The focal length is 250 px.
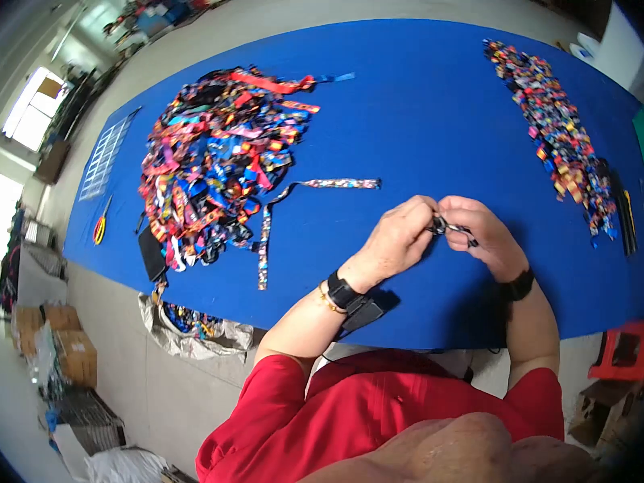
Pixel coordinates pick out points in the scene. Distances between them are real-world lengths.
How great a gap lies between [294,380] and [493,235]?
1.134ft

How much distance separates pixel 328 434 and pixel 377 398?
7.9cm

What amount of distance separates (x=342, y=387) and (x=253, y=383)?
125mm

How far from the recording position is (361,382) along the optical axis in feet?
0.944

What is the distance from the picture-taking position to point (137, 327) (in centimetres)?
138.9

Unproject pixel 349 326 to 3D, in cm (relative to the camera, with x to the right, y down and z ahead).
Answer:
(4.3, 13.1, 36.4)

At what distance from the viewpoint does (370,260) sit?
0.332m

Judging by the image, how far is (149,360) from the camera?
1413 millimetres

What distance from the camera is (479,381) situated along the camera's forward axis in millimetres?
828

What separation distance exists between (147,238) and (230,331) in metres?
0.650

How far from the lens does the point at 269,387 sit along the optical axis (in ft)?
0.922

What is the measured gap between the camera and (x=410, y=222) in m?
0.295

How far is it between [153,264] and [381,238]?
58.3cm

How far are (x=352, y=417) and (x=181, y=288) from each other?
489mm

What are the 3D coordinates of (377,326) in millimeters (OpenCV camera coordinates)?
(99, 152, 418)

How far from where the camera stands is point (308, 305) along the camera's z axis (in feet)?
1.193

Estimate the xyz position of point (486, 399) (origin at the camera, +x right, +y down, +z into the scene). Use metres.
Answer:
(0.215, 0.205, 0.217)

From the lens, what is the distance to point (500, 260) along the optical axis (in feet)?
0.934
